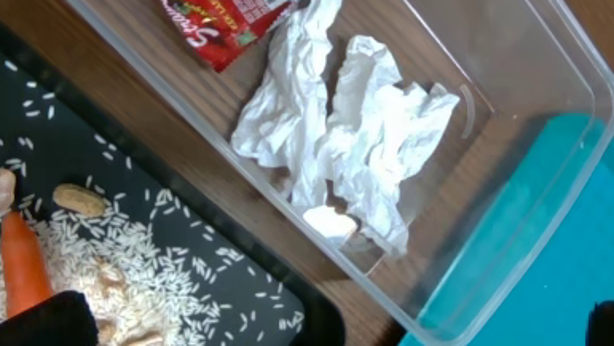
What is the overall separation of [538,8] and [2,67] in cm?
28.6

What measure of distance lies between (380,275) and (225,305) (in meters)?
0.10

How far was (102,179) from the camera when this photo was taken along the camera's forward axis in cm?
28.7

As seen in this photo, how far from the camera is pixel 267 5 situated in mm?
274

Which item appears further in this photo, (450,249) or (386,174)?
(450,249)

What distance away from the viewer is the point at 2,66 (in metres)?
0.27

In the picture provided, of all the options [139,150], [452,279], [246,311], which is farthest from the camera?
[452,279]

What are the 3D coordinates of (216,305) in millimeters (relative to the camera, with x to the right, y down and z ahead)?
(-52, 76, 309)

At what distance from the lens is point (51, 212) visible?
0.28 metres

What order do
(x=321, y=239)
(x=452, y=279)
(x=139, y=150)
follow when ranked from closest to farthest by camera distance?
(x=321, y=239) → (x=139, y=150) → (x=452, y=279)

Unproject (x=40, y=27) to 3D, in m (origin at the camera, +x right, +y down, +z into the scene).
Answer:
(-0.139, -0.076, 0.275)

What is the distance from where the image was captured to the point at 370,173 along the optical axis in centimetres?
31.9

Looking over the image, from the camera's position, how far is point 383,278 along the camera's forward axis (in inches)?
13.66

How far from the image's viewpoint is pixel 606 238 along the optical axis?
410 millimetres

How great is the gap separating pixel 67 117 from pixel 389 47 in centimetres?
20.0

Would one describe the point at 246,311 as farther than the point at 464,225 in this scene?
No

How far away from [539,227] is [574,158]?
50mm

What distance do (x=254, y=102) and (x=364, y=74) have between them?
0.223 ft

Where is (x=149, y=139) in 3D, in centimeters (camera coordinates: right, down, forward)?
(-8.8, -1.9, 29.6)

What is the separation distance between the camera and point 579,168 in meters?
0.28

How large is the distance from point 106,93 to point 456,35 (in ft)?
0.73

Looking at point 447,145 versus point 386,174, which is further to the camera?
point 447,145

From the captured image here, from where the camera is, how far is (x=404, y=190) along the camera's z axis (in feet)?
1.15
